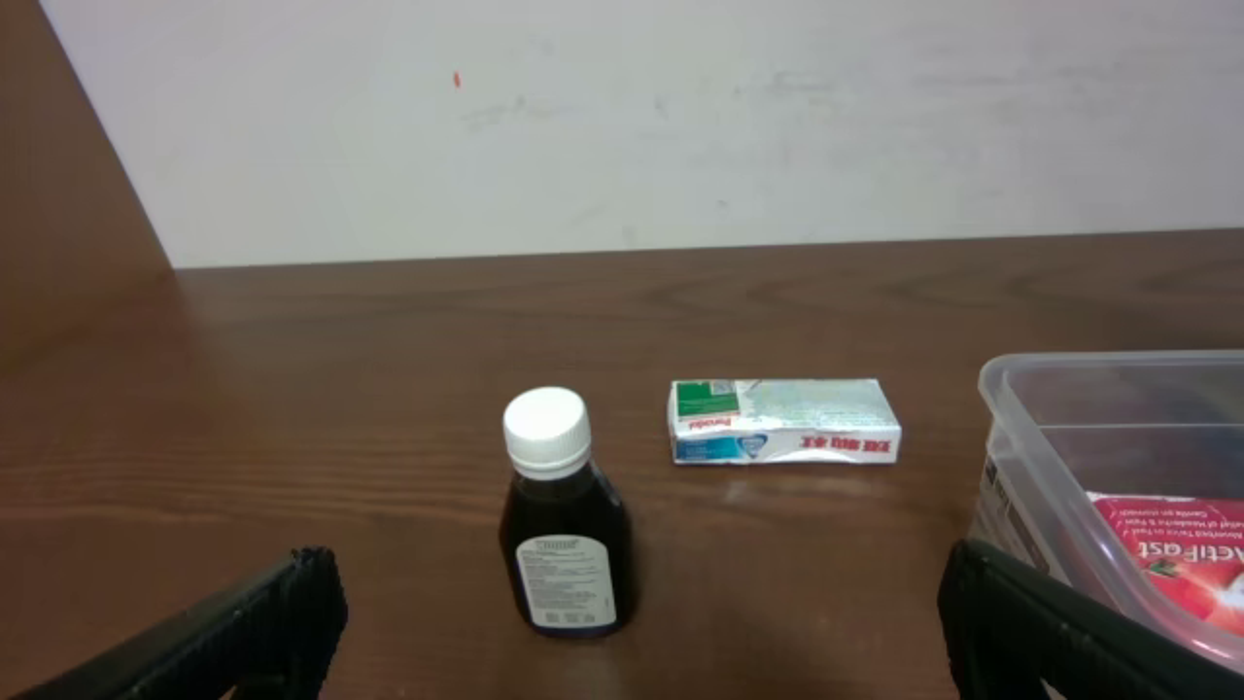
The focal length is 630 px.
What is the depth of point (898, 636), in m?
0.258
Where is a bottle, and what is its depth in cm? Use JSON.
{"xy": [564, 522], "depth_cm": 23.2}
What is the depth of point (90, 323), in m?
0.570
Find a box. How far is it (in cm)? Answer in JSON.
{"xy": [745, 420], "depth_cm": 33.5}
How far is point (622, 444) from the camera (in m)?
0.373
